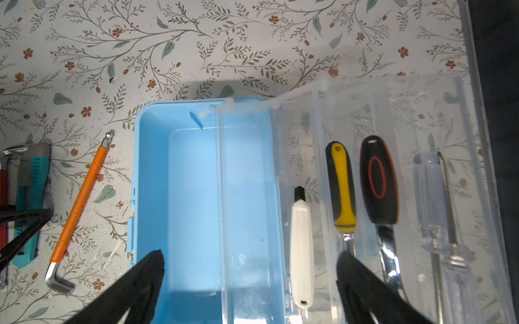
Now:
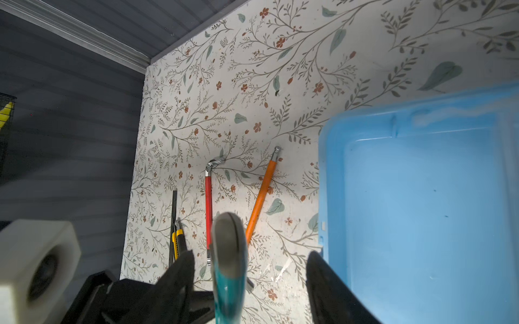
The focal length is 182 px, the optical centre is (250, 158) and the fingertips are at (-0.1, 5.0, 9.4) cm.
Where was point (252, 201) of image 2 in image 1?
[75, 192]
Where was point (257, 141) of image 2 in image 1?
[85, 127]
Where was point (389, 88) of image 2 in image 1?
[200, 95]
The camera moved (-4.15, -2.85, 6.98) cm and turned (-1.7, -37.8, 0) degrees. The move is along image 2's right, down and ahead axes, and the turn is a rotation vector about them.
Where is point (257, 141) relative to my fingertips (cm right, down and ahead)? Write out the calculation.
In image 1: (85, 127)
Lens distortion: small
With the camera's turn undone = (85, 127) rotated by (1.7, 37.8, 0) degrees = (236, 130)
Disparity in x = 236 - 257 = -21 px
Pixels from centre = 236 - 250 = -14 px
Depth = (focal length * move right - pixels from centre * move ahead) / disparity = (182 * (-4.15) - (-14) * 6.98) / (-21) = (-755.3 - (-97.72)) / (-21) = -657.58 / (-21) = 31.3 cm
Right of the camera ≈ 1.2 cm
Down from the camera ≈ -2.7 cm
Offset = (right, down, depth) - fingertips = (1.2, -2.7, 31.3) - (-0.1, 5.0, 9.4) = (1.3, -7.7, 21.9) cm
Would the fingertips close on that exact spot? no
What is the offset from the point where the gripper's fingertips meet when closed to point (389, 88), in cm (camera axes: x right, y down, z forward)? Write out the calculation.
In image 1: (200, 95)
Lens distortion: small
With the camera's turn undone = (200, 95) rotated by (1.7, 37.8, 0) degrees = (325, 86)
Disparity in x = 325 - 389 = -64 px
Pixels from centre = 325 - 250 = 75 px
Depth = (focal length * move right - pixels from centre * move ahead) / disparity = (182 * (-4.15) - 75 * 6.98) / (-64) = (-755.3 - 523.5) / (-64) = -1278.8 / (-64) = 20.0 cm
Right of the camera ≈ 15.4 cm
Down from the camera ≈ -7.2 cm
Offset = (right, down, depth) - fingertips = (15.4, -7.2, 20.0) - (-0.1, 5.0, 9.4) = (15.5, -12.2, 10.6) cm
Would the fingertips close on that exact spot? no
